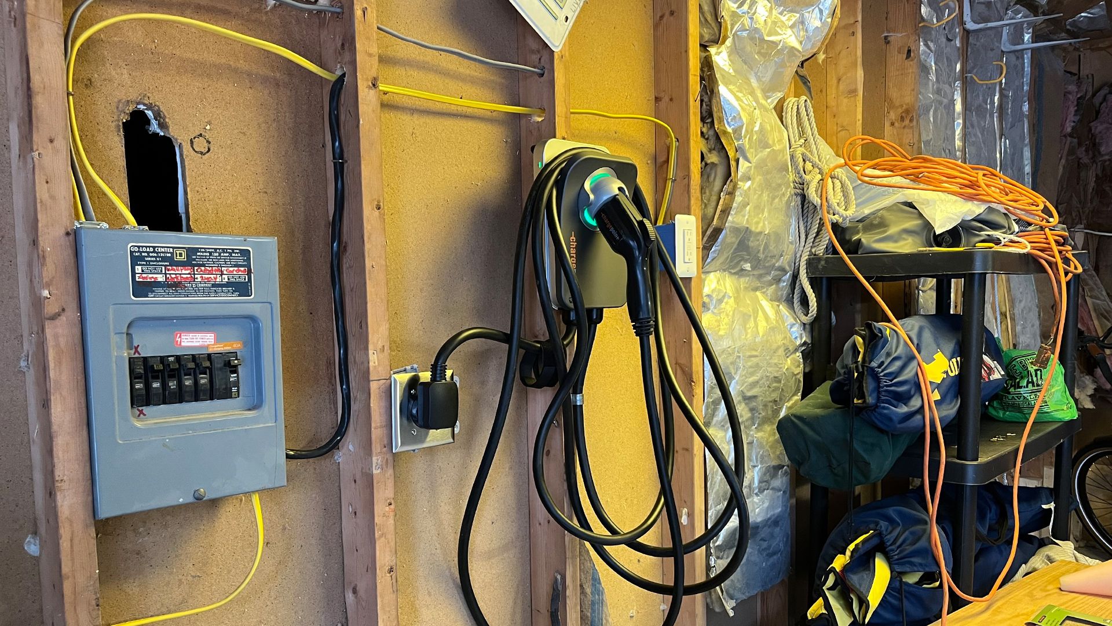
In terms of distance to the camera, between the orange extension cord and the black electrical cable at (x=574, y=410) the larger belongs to the orange extension cord.
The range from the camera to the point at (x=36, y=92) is 0.92 meters.
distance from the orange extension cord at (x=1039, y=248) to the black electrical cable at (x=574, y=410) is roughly 1.21 meters
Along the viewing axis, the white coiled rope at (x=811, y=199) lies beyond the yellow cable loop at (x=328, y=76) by 0.76 meters.
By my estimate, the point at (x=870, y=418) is 1.65 meters from the camera.
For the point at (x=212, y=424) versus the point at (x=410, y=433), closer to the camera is the point at (x=212, y=424).
